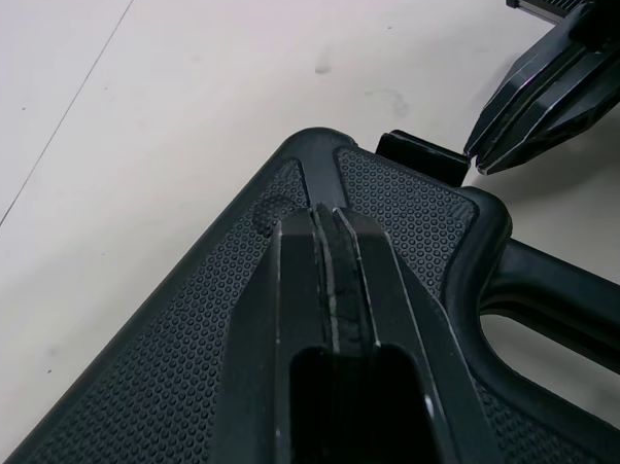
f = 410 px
(1) Tell me: the spot at pixel (294,288) or the spot at pixel (552,147), which is nearer the camera?
a. the spot at pixel (552,147)
b. the spot at pixel (294,288)
Solution: b.
(2) Okay, the spot at pixel (288,152) versus the spot at pixel (572,438): which one's closer to the camera?
a. the spot at pixel (288,152)
b. the spot at pixel (572,438)
Solution: b.
(3) Has the spot at pixel (275,154) got more than 300 mm of space between it and the camera?
a. No
b. Yes
Solution: a.
(4) Could you figure out which of the spot at pixel (497,255) and the spot at pixel (538,59) is farther away?
a. the spot at pixel (497,255)
b. the spot at pixel (538,59)
Solution: b.
(5) need distance the spot at pixel (497,255) to the spot at pixel (538,59)
a. 86 mm
b. 182 mm
Solution: a.
(6) Find the distance between the spot at pixel (275,154) and the spot at pixel (552,147).
a. 336 mm
b. 184 mm
c. 614 mm
d. 101 mm
Solution: d.
(7) What is the true 3D distance from the spot at pixel (288,152) to the spot at pixel (572,438)?
a. 162 mm
b. 98 mm
c. 267 mm
Solution: b.
